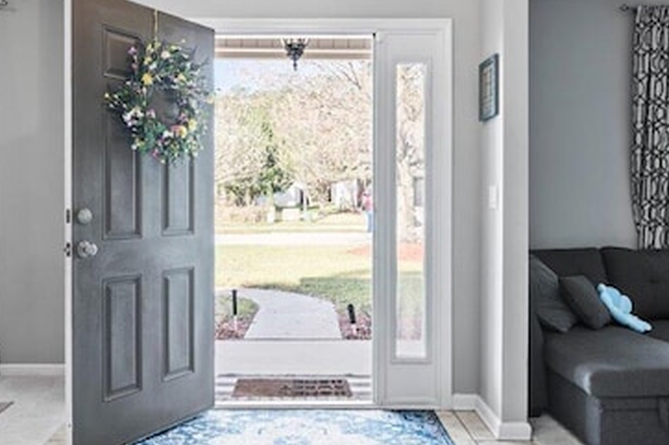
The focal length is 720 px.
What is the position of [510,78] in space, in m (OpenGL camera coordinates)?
(0.91, 0.74, -3.76)

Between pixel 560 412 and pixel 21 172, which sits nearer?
pixel 560 412

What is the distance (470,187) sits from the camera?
13.9 feet

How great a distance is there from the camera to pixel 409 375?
14.1 feet

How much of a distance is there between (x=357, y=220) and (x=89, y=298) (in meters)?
5.57

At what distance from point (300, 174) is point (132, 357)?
5239 millimetres

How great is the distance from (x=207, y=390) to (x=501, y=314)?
168 cm

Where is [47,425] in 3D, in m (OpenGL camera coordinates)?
(-1.57, -1.11, -3.90)

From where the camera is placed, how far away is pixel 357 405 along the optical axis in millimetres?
4282

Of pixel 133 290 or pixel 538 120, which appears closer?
pixel 133 290

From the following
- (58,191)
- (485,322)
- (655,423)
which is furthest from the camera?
(58,191)

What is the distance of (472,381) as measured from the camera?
4.28 meters

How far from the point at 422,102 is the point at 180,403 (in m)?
2.18

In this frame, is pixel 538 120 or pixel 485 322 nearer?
pixel 485 322

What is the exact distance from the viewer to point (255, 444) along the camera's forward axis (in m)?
3.62

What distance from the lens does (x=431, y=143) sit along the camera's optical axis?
14.0 ft

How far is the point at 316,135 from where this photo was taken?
27.6ft

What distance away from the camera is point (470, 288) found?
425cm

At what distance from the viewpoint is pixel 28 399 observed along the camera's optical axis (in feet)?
14.3

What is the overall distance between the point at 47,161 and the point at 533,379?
11.3ft

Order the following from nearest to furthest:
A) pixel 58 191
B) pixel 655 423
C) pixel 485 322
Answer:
pixel 655 423 → pixel 485 322 → pixel 58 191

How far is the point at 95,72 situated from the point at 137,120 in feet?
0.99

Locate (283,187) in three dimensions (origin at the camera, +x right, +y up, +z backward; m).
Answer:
(-0.62, 0.43, -8.68)
